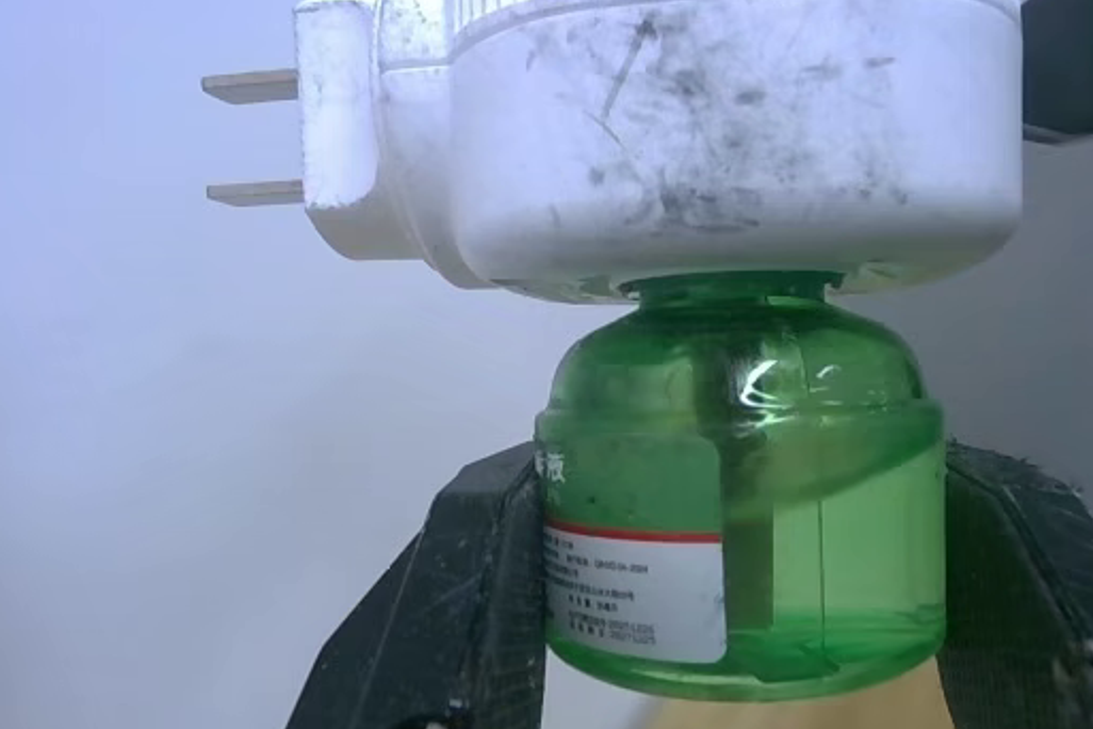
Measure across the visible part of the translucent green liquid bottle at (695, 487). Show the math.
Physical size ≈ 3.6 cm
Opposite edges: (546, 487), (942, 487)
Size in the image = 942 - 546 = 396 px
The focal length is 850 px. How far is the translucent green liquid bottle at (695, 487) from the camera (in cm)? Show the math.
Distance from the camera = focal length * physical size / size in the image = 850 * 3.6 / 396 = 7.7 cm
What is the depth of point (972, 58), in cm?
6.3
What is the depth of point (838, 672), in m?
0.074
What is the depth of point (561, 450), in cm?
7.8
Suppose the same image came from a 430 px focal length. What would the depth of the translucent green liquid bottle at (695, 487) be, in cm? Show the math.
Distance from the camera = focal length * physical size / size in the image = 430 * 3.6 / 396 = 3.9 cm
